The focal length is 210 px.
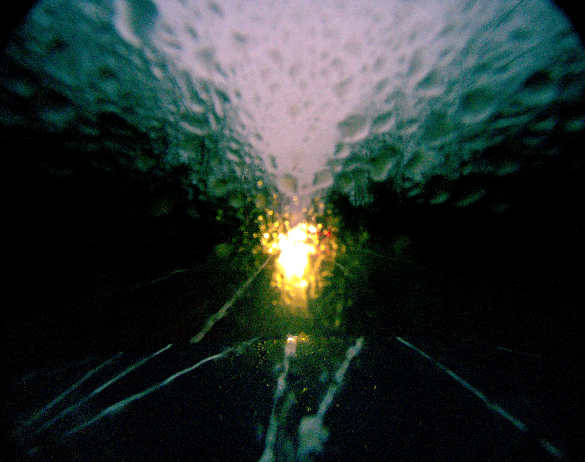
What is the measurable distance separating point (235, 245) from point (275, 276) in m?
22.6

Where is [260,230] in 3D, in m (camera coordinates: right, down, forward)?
(-8.41, -0.68, 51.64)

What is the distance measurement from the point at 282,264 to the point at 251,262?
238 centimetres

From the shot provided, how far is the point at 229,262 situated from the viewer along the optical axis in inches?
488

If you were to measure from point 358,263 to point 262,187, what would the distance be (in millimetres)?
34291

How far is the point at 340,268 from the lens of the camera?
9.14m

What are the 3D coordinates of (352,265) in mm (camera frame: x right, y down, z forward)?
(2836, 1533, 9844)

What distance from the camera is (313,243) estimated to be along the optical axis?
26198mm

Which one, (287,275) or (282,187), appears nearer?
(287,275)

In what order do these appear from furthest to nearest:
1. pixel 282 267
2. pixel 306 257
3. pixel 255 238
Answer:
1. pixel 255 238
2. pixel 306 257
3. pixel 282 267

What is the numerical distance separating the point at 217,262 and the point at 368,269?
364 inches

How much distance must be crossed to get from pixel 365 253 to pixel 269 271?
915cm

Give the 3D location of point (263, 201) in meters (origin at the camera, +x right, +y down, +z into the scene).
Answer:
(-6.74, -7.25, 46.15)

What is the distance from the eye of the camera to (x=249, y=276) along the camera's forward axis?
7.94m

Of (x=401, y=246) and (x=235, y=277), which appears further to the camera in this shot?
(x=401, y=246)

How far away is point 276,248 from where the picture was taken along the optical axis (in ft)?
68.5

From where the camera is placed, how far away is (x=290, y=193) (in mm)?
72864

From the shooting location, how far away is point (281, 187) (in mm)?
71125

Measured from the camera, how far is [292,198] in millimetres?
71861

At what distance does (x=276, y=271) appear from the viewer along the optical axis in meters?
8.64

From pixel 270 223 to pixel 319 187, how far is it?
21.4 meters

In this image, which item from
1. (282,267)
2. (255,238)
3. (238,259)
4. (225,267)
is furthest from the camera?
(255,238)
